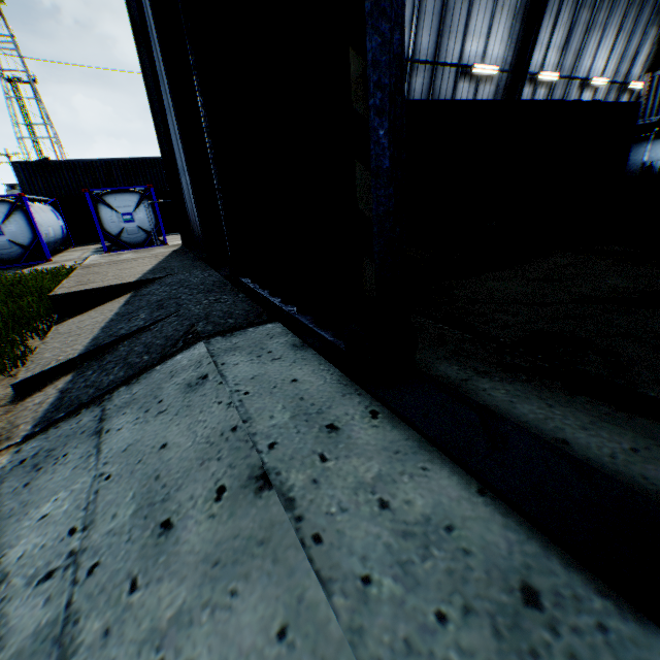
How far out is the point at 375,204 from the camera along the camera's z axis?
1967 mm

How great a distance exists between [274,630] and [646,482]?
68.6 inches

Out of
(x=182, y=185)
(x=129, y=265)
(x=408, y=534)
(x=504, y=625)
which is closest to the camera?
(x=504, y=625)

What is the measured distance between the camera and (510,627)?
1083 mm

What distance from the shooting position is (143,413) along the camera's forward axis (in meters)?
2.78

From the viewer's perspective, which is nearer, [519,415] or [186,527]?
[186,527]

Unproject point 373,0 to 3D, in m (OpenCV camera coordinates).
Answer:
(0.21, -1.61, 1.61)

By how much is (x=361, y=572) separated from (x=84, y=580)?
1.43 meters

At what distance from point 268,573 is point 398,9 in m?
2.72

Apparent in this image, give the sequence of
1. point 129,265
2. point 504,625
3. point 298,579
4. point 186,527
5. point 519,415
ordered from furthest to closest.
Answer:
point 129,265 → point 519,415 → point 186,527 → point 298,579 → point 504,625

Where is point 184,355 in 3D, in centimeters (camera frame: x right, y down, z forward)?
(-153, 26, 346)

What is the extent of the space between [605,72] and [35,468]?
29.9m

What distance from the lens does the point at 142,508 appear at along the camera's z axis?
1.89m

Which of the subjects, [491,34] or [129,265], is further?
[491,34]

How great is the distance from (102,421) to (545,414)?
346cm

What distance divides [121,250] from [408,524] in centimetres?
1962

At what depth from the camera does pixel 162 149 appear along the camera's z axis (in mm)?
11094

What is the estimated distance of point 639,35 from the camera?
1930 centimetres

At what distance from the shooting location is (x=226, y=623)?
1.26 metres

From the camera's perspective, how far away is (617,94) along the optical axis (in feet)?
68.7

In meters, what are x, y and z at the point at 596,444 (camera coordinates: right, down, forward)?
(1.43, 0.62, 1.77)

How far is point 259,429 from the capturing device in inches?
83.7
